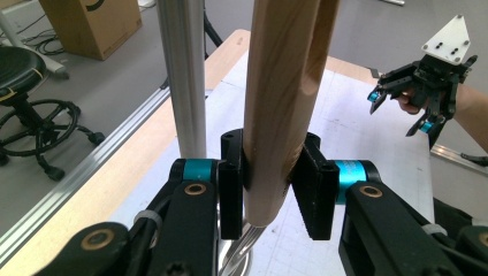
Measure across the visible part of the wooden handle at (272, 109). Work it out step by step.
Actual span ~ 2.1 cm
Edge pixels: (245, 107), (311, 114)
Apparent span = sqrt((311 - 245)**2 + (114 - 107)**2) = 66 px
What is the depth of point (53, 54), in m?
1.631
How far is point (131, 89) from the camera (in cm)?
150.3
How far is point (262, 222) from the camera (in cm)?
11.2
